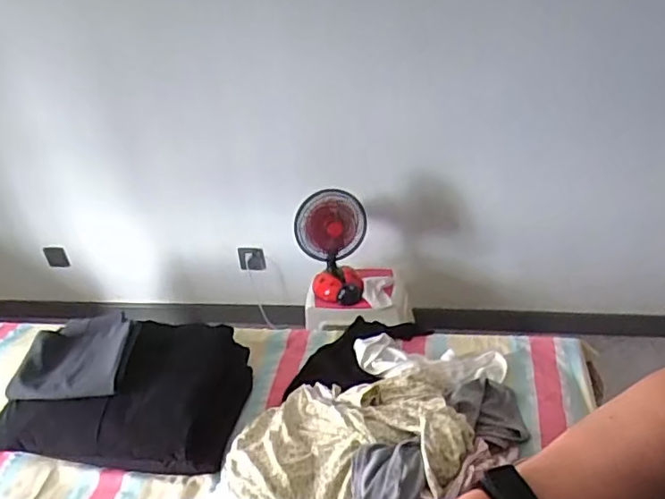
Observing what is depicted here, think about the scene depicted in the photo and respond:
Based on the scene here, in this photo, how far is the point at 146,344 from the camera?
127.7 cm

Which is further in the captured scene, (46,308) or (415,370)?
(46,308)

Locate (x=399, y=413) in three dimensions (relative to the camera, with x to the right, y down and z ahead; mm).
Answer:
(127, 312, 1098)

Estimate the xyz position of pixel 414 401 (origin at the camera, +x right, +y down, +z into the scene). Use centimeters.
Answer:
(16.3, 30.3, 114.6)

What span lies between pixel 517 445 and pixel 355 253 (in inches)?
35.84

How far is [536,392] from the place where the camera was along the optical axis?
1153 millimetres

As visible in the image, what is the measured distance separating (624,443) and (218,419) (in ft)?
3.391

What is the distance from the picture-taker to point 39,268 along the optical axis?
91.23 inches

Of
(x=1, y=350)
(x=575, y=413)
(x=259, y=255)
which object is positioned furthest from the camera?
(x=259, y=255)

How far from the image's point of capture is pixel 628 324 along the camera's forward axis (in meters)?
1.238

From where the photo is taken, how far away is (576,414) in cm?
113.4

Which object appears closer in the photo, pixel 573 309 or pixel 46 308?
pixel 573 309

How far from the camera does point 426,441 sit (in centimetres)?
100.5

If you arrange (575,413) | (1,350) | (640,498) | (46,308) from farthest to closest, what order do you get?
1. (46,308)
2. (1,350)
3. (575,413)
4. (640,498)

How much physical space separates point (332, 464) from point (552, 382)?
0.478m

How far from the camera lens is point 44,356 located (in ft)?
4.156

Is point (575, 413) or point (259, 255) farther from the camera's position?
point (259, 255)

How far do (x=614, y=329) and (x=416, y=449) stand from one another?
53.0 cm

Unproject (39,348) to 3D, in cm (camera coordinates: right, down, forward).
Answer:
(-64.7, 21.8, 127.4)

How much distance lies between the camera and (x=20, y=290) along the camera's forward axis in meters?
2.411

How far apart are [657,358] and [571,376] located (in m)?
0.185

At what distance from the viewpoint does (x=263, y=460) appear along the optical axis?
1.040 m

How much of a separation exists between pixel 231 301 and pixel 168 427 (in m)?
1.126
